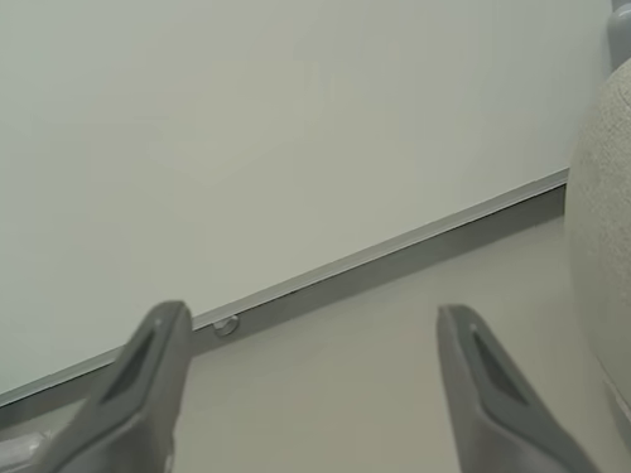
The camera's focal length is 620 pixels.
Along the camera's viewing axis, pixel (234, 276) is seventy-seven centimetres out.
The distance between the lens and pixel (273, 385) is seventy-six centimetres.
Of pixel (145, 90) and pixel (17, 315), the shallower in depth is pixel (145, 90).
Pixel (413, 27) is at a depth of sixty-one centimetres.
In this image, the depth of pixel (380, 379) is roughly seventy centimetres.
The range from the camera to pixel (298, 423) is seventy centimetres.
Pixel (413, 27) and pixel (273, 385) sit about forty-four centimetres from each other.
